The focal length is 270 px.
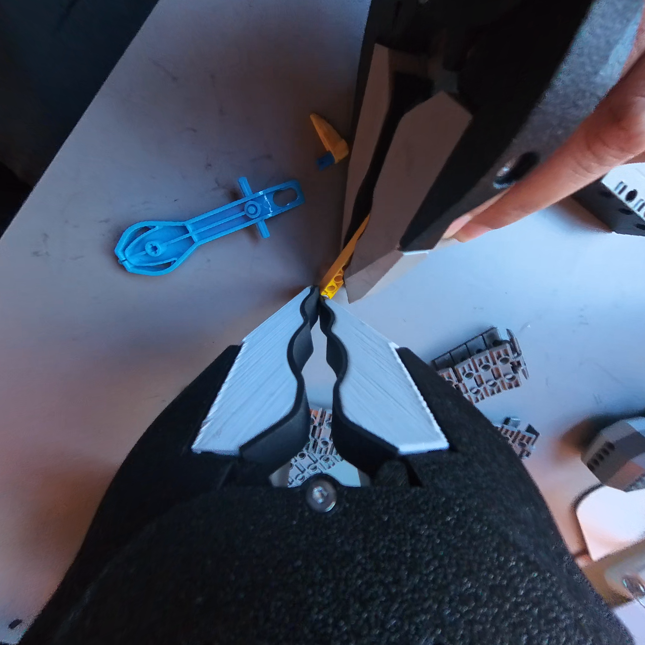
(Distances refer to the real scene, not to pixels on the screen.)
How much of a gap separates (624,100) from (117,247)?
186mm

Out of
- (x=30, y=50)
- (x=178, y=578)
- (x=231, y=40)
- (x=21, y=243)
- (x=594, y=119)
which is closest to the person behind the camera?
(x=178, y=578)

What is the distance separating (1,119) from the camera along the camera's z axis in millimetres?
178

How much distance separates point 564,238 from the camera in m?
0.17

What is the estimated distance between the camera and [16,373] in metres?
0.16

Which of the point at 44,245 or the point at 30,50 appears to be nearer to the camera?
the point at 44,245

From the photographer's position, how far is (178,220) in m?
0.14

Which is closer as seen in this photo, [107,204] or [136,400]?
[107,204]

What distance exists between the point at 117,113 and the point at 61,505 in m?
0.27

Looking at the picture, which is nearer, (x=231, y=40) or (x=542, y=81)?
(x=542, y=81)

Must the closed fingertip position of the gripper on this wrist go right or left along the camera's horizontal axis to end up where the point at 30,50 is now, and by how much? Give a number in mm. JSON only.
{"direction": "left", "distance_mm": 171}

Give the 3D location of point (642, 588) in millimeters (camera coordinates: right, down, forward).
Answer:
(234, 195, 198)

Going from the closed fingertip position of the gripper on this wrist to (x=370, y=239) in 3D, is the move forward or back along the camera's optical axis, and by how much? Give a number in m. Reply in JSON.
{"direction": "back", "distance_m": 0.044}

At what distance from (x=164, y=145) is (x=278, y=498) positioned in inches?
6.03

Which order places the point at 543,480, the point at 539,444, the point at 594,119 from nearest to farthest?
the point at 594,119, the point at 539,444, the point at 543,480

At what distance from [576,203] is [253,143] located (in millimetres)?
184

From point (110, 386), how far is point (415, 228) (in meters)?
0.20

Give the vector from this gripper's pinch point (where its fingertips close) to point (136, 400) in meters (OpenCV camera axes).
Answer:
(-0.123, 0.066, 0.027)

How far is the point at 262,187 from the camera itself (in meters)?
0.14

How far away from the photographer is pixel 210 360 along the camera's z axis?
174 mm

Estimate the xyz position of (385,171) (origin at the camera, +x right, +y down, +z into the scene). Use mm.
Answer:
(22, -52, 94)

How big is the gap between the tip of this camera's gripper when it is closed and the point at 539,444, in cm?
24.1

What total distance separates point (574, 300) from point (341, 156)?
0.18 m

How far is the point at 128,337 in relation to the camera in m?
0.16

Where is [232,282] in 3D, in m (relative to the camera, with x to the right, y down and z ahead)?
(-0.052, -0.023, 0.156)

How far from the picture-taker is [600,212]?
0.15 metres

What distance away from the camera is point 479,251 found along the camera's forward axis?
16.3 centimetres
